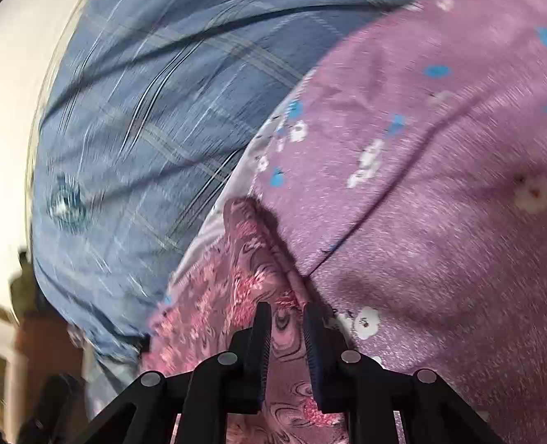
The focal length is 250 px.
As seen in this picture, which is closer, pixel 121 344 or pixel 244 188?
pixel 244 188

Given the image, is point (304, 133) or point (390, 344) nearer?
point (390, 344)

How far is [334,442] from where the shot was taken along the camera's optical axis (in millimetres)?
95

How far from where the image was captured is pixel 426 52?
5.93 inches

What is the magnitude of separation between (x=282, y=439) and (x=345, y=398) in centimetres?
10.3

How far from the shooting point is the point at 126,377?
508mm

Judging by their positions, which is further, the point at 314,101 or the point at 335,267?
the point at 314,101

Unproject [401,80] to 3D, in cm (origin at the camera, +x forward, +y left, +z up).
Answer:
(16.7, -10.3, 12.0)

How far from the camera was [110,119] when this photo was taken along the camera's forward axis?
28.2cm

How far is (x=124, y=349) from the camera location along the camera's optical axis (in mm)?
566

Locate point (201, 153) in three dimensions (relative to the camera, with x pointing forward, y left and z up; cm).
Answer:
(30.0, 9.0, 8.6)

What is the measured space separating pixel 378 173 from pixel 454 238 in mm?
73

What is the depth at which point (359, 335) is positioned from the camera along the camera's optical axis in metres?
0.138

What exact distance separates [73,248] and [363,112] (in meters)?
0.580

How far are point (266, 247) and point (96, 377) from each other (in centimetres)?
81.9

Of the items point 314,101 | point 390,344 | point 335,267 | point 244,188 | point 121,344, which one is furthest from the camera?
point 121,344

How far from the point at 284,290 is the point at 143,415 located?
0.453ft

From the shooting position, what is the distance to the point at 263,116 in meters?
0.271

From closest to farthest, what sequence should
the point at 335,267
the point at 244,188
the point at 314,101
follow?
the point at 335,267
the point at 314,101
the point at 244,188

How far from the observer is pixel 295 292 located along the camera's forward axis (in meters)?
0.177

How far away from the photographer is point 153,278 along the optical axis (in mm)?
425

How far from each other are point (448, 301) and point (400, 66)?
0.189 metres

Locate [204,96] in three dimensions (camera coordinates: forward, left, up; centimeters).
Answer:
(26.3, 8.0, 14.8)
